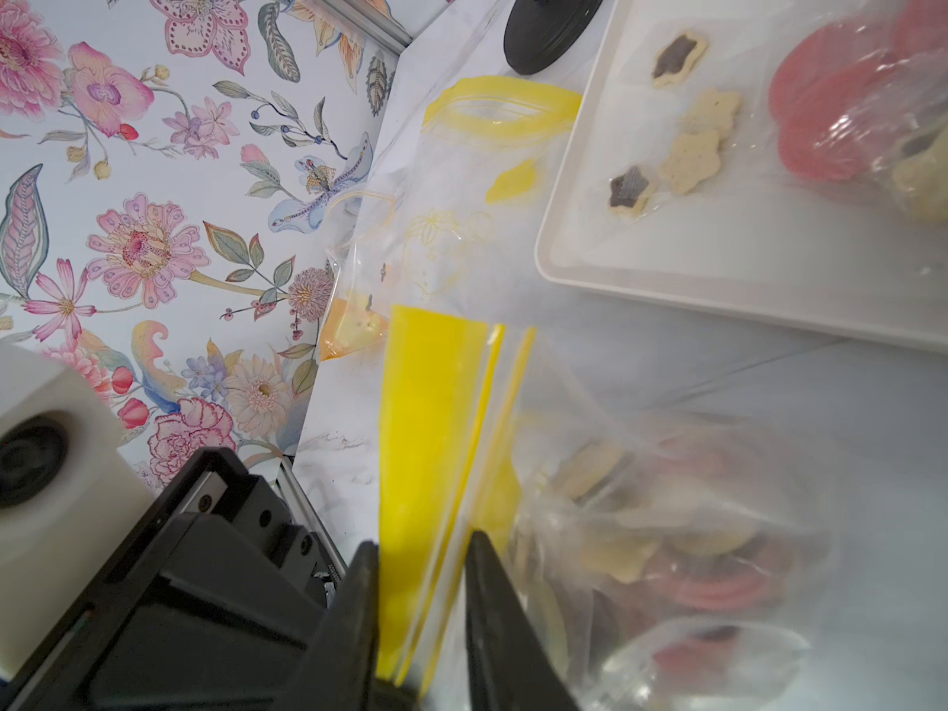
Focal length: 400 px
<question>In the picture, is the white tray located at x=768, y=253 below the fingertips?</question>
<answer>no</answer>
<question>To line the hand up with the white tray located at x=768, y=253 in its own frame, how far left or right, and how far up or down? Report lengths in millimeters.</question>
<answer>164mm right, then 39mm up</answer>
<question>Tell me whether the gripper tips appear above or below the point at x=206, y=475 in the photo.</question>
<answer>below</answer>
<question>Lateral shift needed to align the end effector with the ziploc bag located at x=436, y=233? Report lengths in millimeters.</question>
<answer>18mm right</answer>
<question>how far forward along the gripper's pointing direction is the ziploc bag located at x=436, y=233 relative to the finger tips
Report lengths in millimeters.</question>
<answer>~386mm</answer>
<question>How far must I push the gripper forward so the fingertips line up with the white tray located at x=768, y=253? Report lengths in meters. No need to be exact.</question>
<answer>~0.12m</answer>
